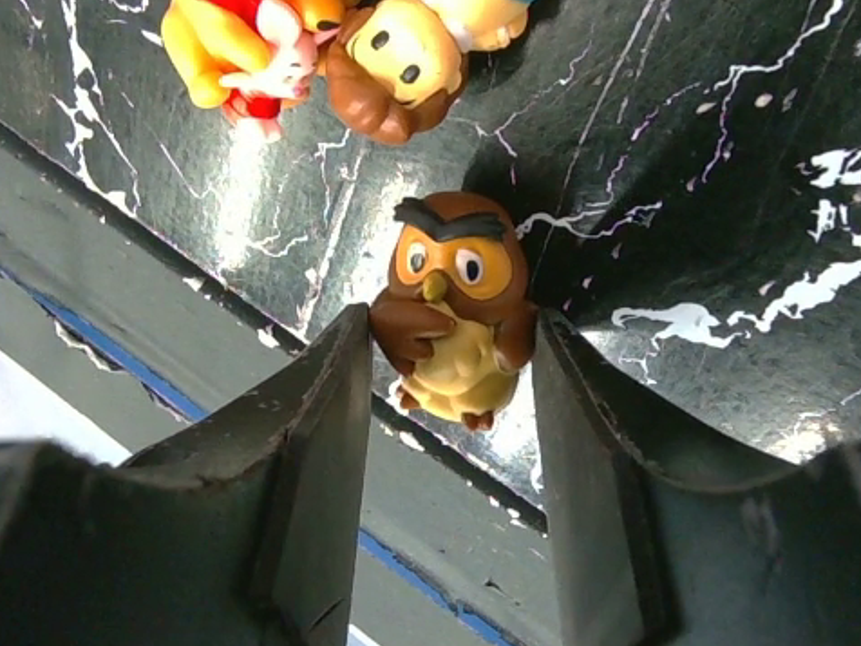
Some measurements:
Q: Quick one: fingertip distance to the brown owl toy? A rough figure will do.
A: 2 cm
